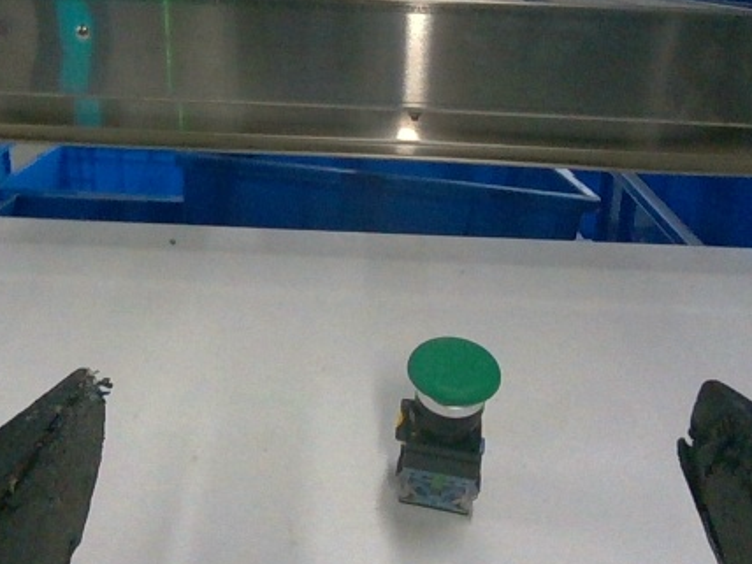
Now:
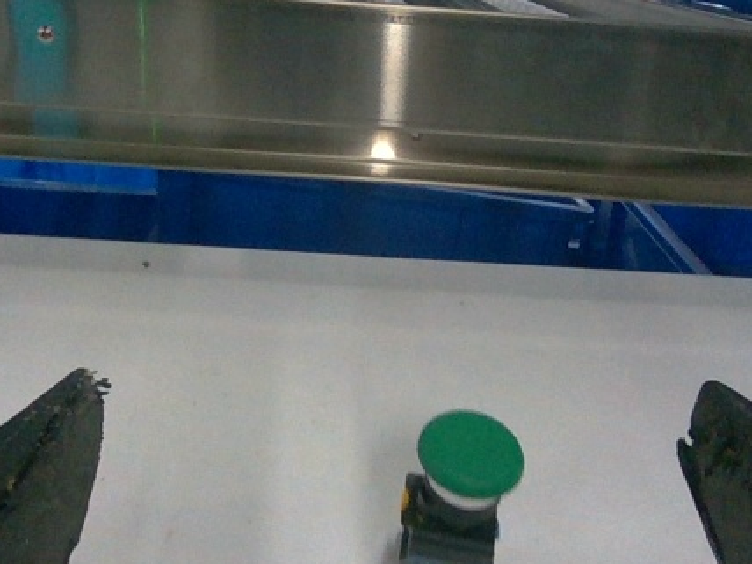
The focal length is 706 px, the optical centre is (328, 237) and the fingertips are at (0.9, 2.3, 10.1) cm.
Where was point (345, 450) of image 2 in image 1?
[351, 393]
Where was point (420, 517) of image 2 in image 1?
[413, 433]
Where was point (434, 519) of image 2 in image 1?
[425, 432]
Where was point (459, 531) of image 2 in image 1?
[447, 442]
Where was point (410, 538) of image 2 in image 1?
[404, 453]
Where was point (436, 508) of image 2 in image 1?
[425, 422]
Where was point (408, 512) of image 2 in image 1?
[402, 428]
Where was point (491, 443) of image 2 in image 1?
[472, 360]
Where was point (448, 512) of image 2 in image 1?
[436, 423]
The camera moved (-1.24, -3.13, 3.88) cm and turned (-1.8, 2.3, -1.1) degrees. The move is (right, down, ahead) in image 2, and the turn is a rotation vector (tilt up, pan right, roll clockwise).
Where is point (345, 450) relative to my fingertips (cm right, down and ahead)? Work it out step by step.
Match in image 1: (351, 393)
Lens distortion: small
With the camera's turn undone = (351, 393) rotated by (1.8, -2.3, 1.1) degrees = (320, 370)
Parallax in y = 370 − 450 = -80 px
Pixels from centre = 370 − 237 = 133 px
Depth = (focal length × move down − pixels from centre × move ahead) / parallax = (706 × (-3.13) − 133 × 3.88) / (-80) = (-2209.78 − 516.04) / (-80) = -2725.82 / (-80) = 34.1 cm
Right of the camera = (x − centre x) × depth / focal length = (345 − 328) × 34.1 / 706 = 0.8 cm
Down from the camera = (y − centre y) × depth / focal length = (450 − 237) × 34.1 / 706 = 10.3 cm
Offset = (right, down, depth) − fingertips = (0.8, 10.3, 34.1) − (0.9, 2.3, 10.1) = (-0.1, 8.0, 24.0) cm
Between the fingers? no
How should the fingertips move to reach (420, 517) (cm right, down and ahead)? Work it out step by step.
Match in image 1: (413, 433)
Lens distortion: small
With the camera's turn undone = (413, 433) rotated by (1.8, -2.3, 1.1) degrees = (380, 410)
Parallax in y = 410 − 517 = -107 px
Pixels from centre = 410 − 237 = 173 px
Depth = (focal length × move down − pixels from centre × move ahead) / parallax = (706 × (-3.13) − 173 × 3.88) / (-107) = (-2209.78 − 671.24) / (-107) = -2881.02 / (-107) = 26.9 cm
Right of the camera = (x − centre x) × depth / focal length = (420 − 328) × 26.9 / 706 = 3.5 cm
Down from the camera = (y − centre y) × depth / focal length = (517 − 237) × 26.9 / 706 = 10.7 cm
Offset = (right, down, depth) − fingertips = (3.5, 10.7, 26.9) − (0.9, 2.3, 10.1) = (2.6, 8.4, 16.8) cm
Between the fingers? no
